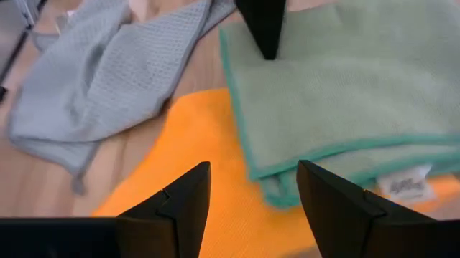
Express the location of the white tag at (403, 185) relative to the camera as a 3D vector in millimeters, with the axes being x forward, y right, z up. 167, 125, -40
